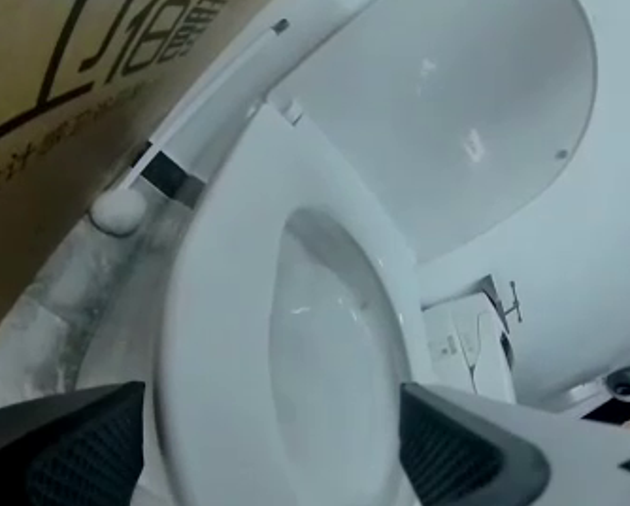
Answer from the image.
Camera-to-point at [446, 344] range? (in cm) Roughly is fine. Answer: Approximately 78 centimetres.
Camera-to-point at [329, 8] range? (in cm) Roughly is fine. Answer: Approximately 40 centimetres.
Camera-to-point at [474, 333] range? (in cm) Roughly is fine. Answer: Approximately 76 centimetres.
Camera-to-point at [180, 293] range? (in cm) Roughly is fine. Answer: Approximately 12 centimetres.
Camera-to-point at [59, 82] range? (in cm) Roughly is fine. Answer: Approximately 9 centimetres.
